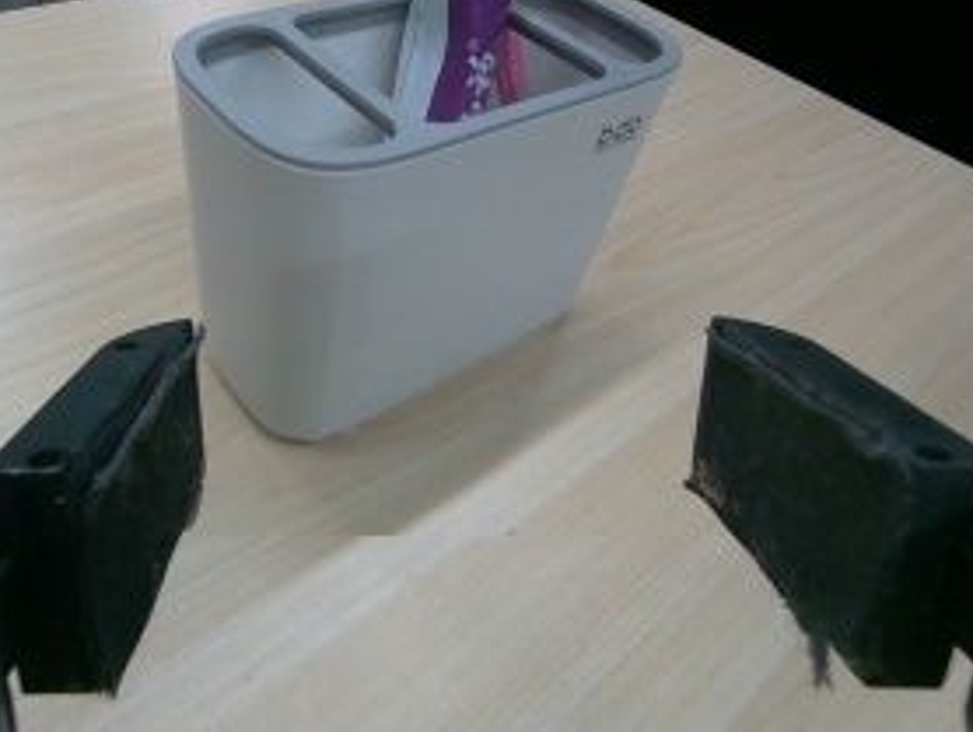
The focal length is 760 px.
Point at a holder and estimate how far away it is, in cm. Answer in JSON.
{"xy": [404, 222], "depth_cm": 19.6}
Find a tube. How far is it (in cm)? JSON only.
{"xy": [474, 12], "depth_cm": 22.8}
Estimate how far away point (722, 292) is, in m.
0.338
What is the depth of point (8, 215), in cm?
31.4
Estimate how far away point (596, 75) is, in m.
0.227
